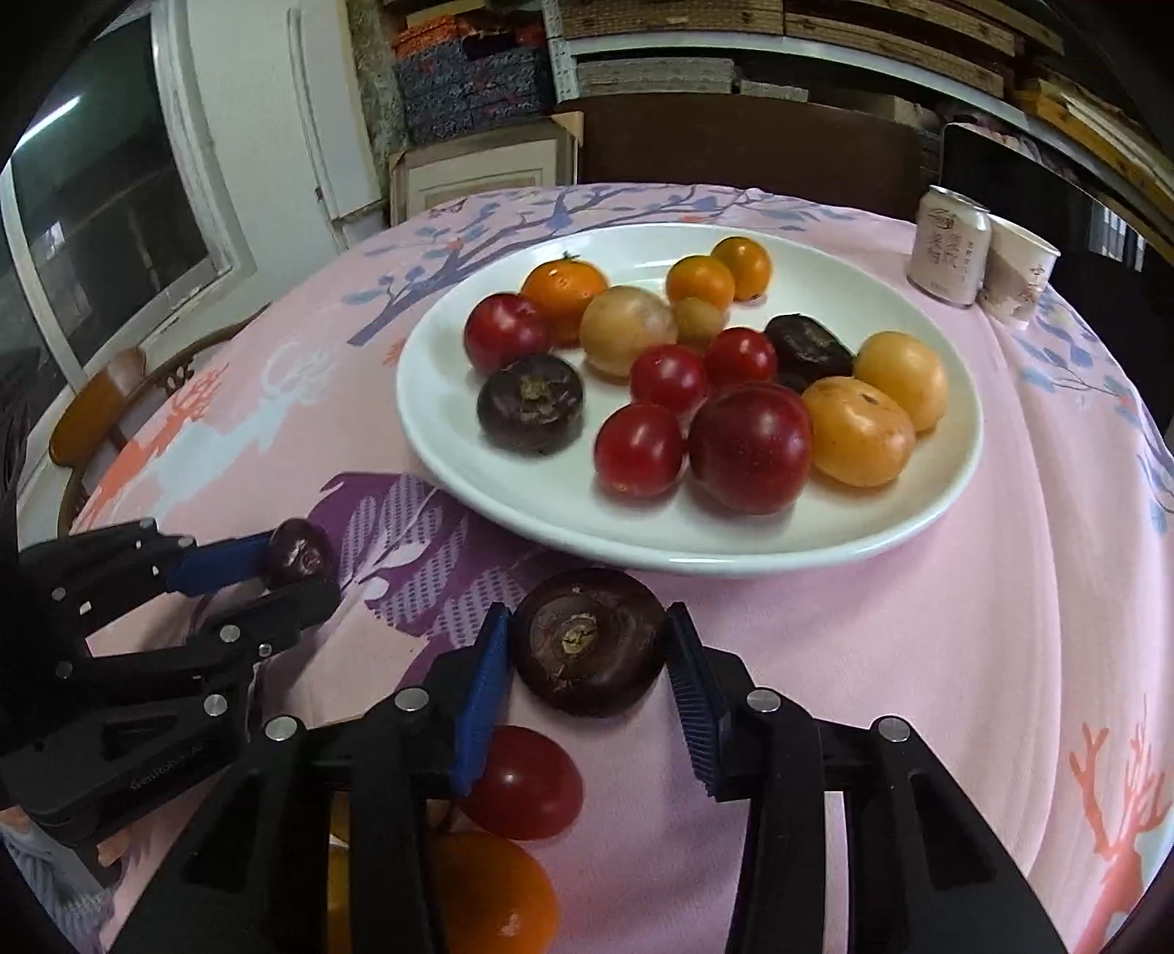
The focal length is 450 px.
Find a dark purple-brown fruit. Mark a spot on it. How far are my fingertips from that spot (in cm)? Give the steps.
Where the fingertips would meet: at (593, 626), depth ≈ 12.9 cm
Dark purple-brown fruit: at (585, 634), depth ≈ 10.9 cm
Ahead = object depth − fingertip depth = 10.9 − 12.9 = -2.0 cm
Right of the fingertips ≈ -0.2 cm
Down from the fingertips ≈ -0.4 cm
Total distance = √(ahead² + right² + down²) = √((-2.0)² + (-0.2)² + (-0.4)²) = 2.0 cm
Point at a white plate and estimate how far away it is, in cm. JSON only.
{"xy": [548, 498], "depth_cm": 15.1}
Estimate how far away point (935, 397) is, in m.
0.129
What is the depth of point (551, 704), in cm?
10.8
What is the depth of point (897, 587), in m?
0.125
